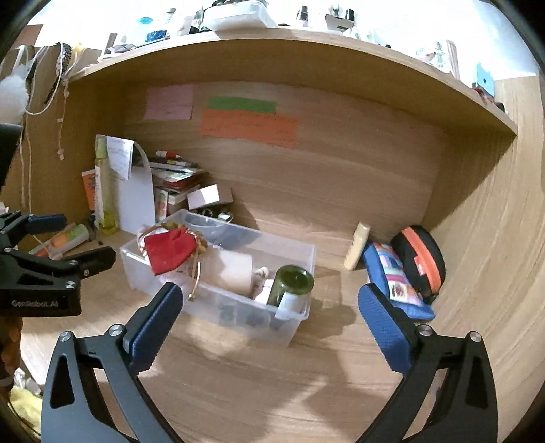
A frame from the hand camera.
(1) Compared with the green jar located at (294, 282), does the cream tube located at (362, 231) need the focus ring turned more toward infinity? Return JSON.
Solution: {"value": "yes"}
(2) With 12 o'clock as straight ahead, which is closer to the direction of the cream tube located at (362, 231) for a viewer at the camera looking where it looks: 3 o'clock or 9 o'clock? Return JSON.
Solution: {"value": "3 o'clock"}
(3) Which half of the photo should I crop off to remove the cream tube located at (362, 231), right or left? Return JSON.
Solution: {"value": "right"}
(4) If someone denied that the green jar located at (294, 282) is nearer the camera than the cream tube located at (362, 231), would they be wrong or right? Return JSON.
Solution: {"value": "wrong"}
